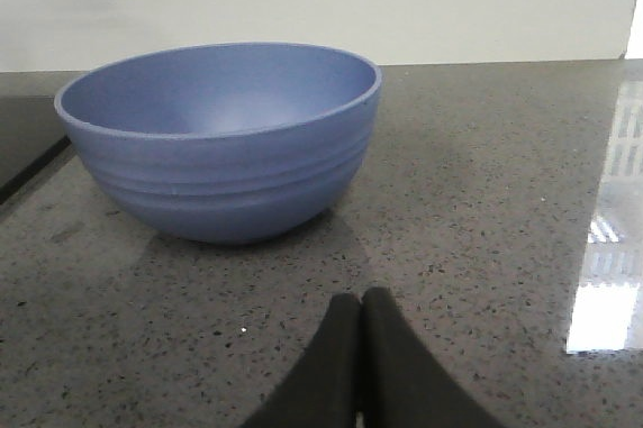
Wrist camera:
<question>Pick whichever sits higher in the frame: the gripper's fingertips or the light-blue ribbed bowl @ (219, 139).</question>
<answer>the light-blue ribbed bowl @ (219, 139)</answer>
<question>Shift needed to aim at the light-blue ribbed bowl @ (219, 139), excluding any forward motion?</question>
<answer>left: 52 mm, up: 15 mm</answer>
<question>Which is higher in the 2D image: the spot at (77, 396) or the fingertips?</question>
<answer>the fingertips</answer>
